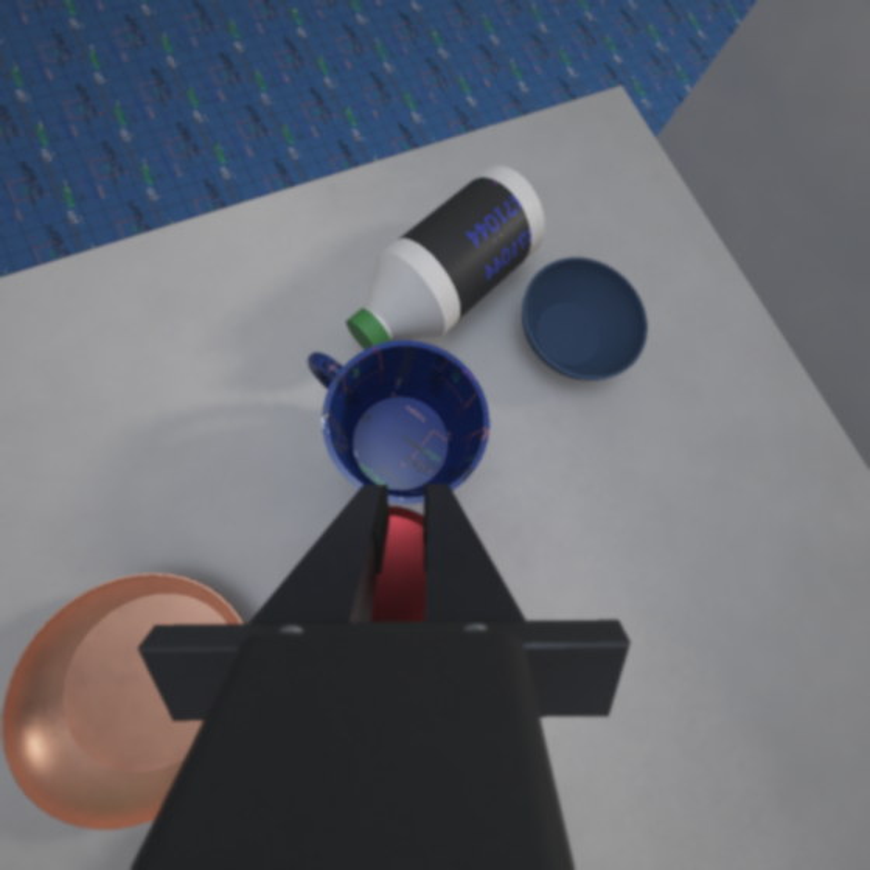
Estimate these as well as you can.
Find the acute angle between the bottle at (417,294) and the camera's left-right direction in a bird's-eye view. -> 45 degrees.
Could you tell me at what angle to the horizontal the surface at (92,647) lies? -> 0 degrees.
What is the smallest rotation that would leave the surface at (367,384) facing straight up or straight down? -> 83 degrees.
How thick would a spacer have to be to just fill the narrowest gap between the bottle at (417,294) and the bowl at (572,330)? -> 1.3 centimetres.
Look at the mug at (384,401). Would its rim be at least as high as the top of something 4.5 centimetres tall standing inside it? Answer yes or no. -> Yes.
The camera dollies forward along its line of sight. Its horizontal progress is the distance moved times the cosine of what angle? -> 77 degrees.
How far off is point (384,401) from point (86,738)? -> 26.6 centimetres.
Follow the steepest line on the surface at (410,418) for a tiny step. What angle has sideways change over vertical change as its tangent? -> 90 degrees.
